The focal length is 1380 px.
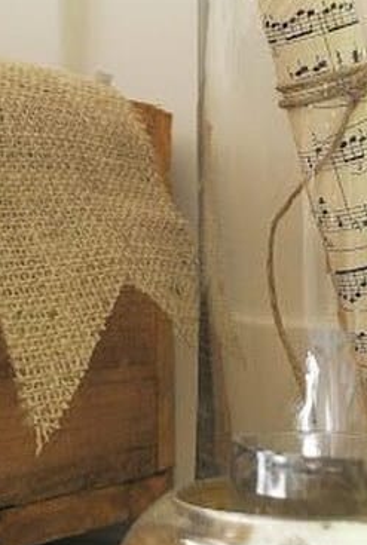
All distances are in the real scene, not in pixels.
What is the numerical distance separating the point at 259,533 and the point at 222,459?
0.58ft

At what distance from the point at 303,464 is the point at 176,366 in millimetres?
338

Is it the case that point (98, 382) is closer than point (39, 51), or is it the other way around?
point (98, 382)

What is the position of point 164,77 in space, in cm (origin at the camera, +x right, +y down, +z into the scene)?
(-1, -11, 77)

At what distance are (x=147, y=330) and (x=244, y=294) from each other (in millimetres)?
163

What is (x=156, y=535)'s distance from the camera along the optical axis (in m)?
0.41

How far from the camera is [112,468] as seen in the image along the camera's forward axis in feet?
2.26

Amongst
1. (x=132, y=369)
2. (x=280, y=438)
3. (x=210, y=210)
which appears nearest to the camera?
(x=280, y=438)

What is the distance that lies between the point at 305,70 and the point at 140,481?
10.7 inches

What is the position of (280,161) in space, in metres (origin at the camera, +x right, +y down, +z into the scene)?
(0.04, -0.04, 0.54)

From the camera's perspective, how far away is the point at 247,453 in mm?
433

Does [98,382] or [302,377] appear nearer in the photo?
[302,377]

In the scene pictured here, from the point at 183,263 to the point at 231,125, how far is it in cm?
9

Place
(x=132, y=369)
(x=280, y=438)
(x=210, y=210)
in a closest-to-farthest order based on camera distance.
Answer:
(x=280, y=438) < (x=210, y=210) < (x=132, y=369)

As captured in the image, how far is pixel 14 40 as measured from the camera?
0.82m

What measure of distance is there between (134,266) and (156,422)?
0.46ft

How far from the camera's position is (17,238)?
563 mm

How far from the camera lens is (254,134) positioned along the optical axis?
556 mm

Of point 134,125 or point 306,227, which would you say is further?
point 134,125

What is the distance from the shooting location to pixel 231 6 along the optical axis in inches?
22.0

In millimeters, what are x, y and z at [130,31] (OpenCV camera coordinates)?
(-31, -137, 783)

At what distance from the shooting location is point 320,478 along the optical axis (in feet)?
1.36

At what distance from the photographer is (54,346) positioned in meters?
0.56
